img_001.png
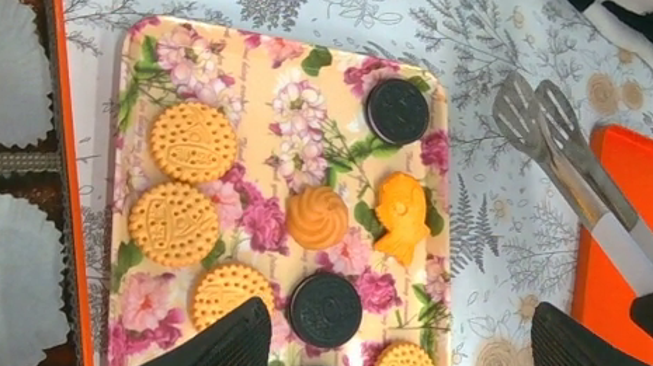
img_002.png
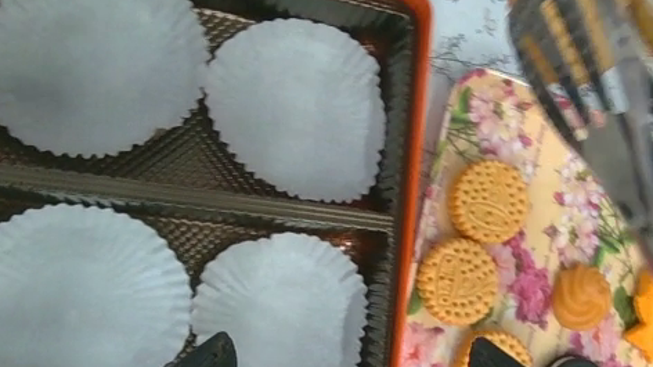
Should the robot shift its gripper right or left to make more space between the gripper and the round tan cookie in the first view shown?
right
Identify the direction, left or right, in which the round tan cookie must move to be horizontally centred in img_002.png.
left
